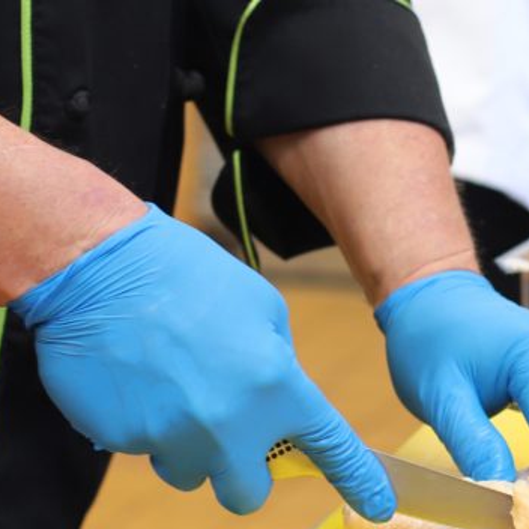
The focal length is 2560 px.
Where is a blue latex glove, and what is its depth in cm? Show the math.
Location: (190, 368)
Endpoints: (57, 272), (389, 513)
Size in pixels = sqrt((389 - 57)^2 + (513 - 272)^2) = 410 px
Real size ≈ 19.8 cm
Distance = focal length * real size / size in pixels = 2560 * 19.8 / 410 = 123.6 cm
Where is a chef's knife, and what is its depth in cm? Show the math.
Location: (418, 492)
Endpoints: (268, 451), (511, 516)
Size in pixels = sqrt((511 - 268)^2 + (516 - 451)^2) = 252 px
Real size ≈ 12.7 cm
Distance = focal length * real size / size in pixels = 2560 * 12.7 / 252 = 129.0 cm
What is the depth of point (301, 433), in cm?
125.9
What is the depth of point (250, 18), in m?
1.535
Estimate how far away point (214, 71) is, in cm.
158.3
